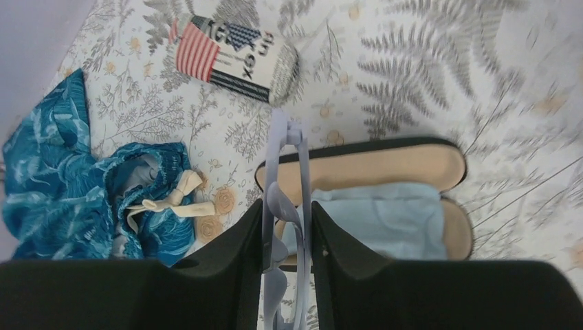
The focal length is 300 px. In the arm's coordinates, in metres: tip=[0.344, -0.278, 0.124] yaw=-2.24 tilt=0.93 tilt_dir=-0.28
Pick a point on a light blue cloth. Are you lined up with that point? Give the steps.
Light blue cloth: at (389, 213)
Where the gripper would land if it went straight down: (349, 186)
Offset right in the image ≈ 0.033 m
Offset up in the image ≈ -0.019 m
Image right, in the arm's axes = (cos(yaw), sin(yaw)) = (cos(-2.24), sin(-2.24)) = (-0.620, -0.784)
Image up, in the arm's axes = (-sin(yaw), cos(yaw)) = (0.784, -0.620)
Move = offset right × image right + offset up × image up = 0.033 × (-0.620, -0.784) + (-0.019) × (0.784, -0.620) = (-0.035, -0.014) m
New position = tip + move = (0.344, -0.278) + (-0.035, -0.014) = (0.309, -0.292) m
Distance to move = √((-0.035)² + (-0.014)²) = 0.038 m
Lined up (within 0.02 m)? 0.038 ≥ 0.02, so no
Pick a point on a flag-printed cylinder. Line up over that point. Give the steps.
Flag-printed cylinder: at (234, 55)
Where the gripper would land if it went straight down: (349, 186)
Offset right in the image ≈ -0.101 m
Offset up in the image ≈ 0.116 m
Image right, in the arm's axes = (cos(yaw), sin(yaw)) = (cos(-2.24), sin(-2.24)) = (-0.620, -0.784)
Image up, in the arm's axes = (-sin(yaw), cos(yaw)) = (0.784, -0.620)
Move = offset right × image right + offset up × image up = -0.101 × (-0.620, -0.784) + 0.116 × (0.784, -0.620) = (0.154, 0.007) m
New position = tip + move = (0.344, -0.278) + (0.154, 0.007) = (0.498, -0.271) m
Distance to move = √(0.154² + 0.007²) = 0.154 m
Lined up before moving (within 0.02 m)? 0.154 ≥ 0.02, so no
